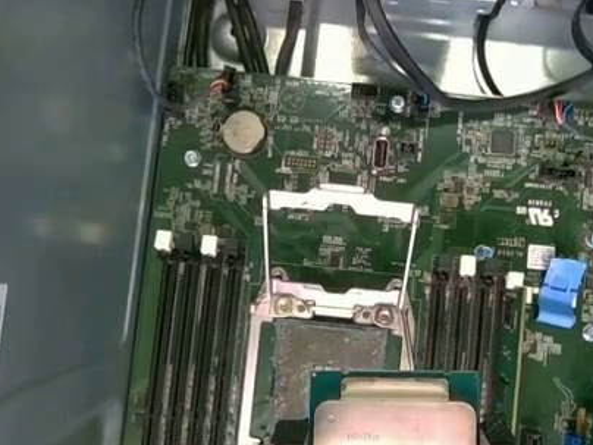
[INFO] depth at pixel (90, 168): 226 millimetres
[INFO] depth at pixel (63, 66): 200 millimetres
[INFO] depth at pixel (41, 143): 192 millimetres
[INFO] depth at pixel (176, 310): 276 millimetres
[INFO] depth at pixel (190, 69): 285 millimetres
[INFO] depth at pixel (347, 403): 151 millimetres
